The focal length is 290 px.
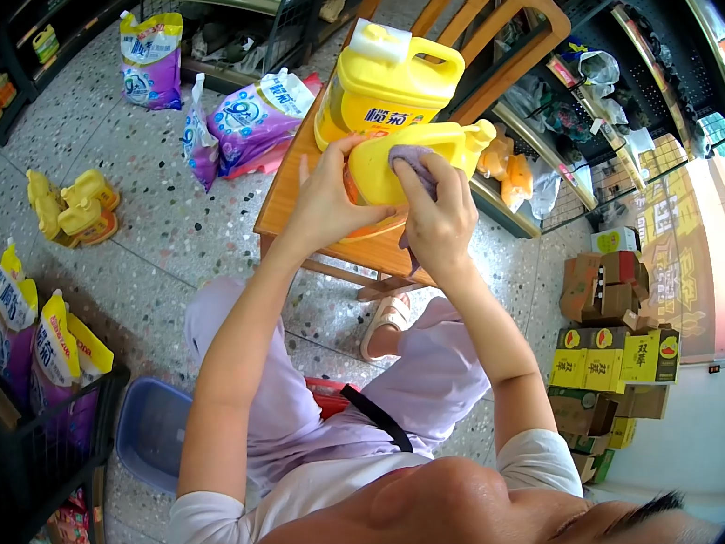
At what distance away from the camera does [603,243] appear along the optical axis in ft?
5.014

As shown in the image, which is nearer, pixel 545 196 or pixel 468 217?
pixel 468 217

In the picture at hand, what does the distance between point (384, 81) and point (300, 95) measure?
0.534 metres

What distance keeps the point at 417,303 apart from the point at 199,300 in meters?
0.752

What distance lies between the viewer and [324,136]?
449 millimetres

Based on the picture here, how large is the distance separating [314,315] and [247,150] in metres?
0.534

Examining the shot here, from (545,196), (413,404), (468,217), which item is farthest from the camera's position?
(545,196)

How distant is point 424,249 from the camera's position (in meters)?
0.269

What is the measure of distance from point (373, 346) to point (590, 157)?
1.190 m

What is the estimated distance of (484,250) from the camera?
3.725 feet

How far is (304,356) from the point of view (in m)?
0.834

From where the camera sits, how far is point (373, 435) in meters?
0.454

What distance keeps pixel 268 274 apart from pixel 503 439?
33.2 cm

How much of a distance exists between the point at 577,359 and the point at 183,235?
181.2 cm

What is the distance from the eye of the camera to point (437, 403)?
19.26 inches

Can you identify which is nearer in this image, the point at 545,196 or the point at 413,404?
the point at 413,404

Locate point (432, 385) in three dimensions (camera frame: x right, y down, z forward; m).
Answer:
(0.133, 0.215, 0.502)

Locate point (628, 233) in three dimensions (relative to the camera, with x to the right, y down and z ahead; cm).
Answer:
(186.1, -27.6, 133.3)

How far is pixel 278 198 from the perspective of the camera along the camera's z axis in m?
0.457

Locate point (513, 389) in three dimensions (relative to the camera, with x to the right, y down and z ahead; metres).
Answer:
(0.195, 0.151, 0.309)

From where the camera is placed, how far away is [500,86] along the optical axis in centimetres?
43.8

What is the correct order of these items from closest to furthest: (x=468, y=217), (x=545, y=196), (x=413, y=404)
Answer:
(x=468, y=217)
(x=413, y=404)
(x=545, y=196)
